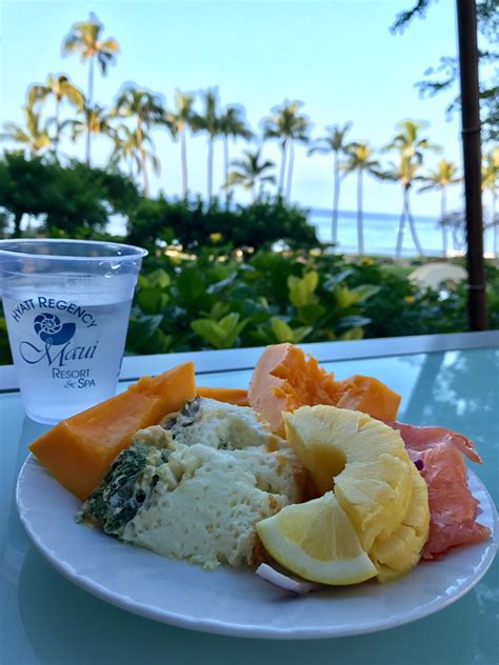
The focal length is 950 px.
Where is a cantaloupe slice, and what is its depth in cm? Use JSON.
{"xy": [110, 428], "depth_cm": 47.7}
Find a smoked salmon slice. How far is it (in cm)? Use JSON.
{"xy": [444, 486], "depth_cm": 45.4}
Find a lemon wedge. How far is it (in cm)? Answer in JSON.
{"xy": [317, 542], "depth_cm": 39.9}
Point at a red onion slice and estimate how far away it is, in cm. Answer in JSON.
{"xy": [285, 581], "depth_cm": 39.2}
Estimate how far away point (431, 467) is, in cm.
46.7
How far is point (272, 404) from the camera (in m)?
0.535
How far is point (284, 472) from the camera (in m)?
0.454
